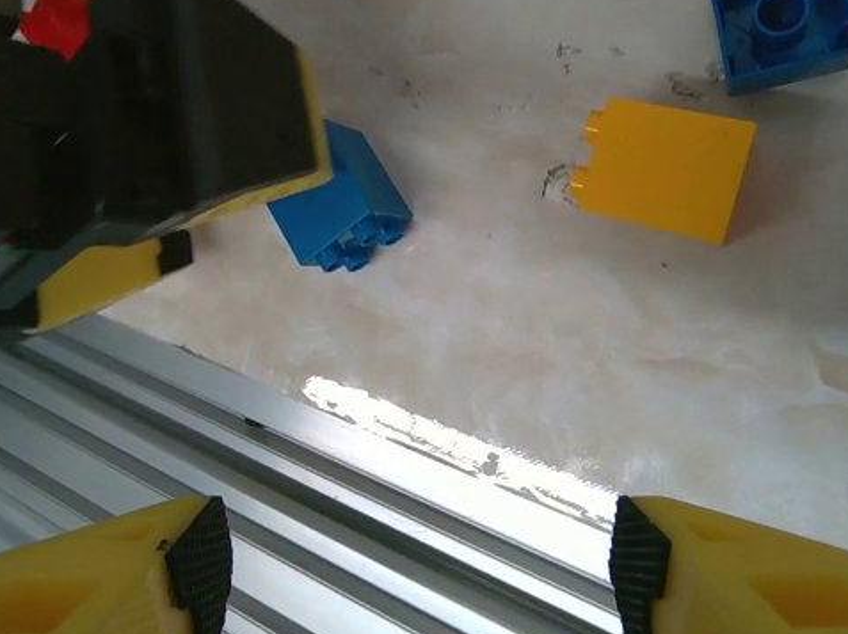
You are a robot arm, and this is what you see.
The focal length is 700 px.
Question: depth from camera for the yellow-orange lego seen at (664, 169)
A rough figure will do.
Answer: about 0.18 metres

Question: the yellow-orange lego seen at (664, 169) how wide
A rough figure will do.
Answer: about 0.04 metres

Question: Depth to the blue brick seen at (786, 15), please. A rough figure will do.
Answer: about 0.18 metres

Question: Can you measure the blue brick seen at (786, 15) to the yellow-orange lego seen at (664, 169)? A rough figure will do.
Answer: about 0.05 metres

